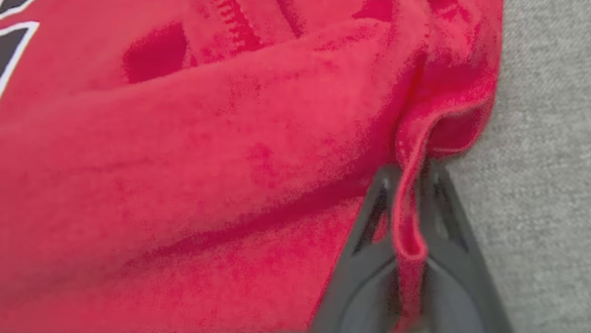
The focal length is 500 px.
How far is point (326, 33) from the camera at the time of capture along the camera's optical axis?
0.10 m

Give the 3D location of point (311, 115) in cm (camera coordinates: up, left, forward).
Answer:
(1.0, -0.3, 10.0)

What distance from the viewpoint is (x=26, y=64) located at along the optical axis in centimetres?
16.6

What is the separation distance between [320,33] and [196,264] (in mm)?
55

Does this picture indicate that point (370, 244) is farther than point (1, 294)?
No

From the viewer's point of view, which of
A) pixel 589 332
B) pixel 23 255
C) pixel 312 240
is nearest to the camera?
pixel 589 332

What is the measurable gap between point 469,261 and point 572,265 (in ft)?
0.09

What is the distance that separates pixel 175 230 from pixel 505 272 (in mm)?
67

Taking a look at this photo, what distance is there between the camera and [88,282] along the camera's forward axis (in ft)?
0.40

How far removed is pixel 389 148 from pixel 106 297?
7.1cm

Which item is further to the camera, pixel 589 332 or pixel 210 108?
pixel 210 108

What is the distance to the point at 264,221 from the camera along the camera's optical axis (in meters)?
0.11

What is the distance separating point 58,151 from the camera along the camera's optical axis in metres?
0.12

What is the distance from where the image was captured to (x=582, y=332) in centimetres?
7.9

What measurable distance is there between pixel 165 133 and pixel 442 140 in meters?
0.06

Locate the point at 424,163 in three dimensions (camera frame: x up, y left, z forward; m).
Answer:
(0.000, -0.025, 0.096)

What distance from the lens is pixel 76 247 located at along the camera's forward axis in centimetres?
12.0

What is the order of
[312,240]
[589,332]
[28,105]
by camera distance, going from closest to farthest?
[589,332] → [312,240] → [28,105]

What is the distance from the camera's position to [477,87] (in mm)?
98

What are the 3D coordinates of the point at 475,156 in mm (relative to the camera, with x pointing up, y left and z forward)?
(2, -37, 99)

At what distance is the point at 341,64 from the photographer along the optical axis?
10.0cm

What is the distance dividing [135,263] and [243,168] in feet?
0.11
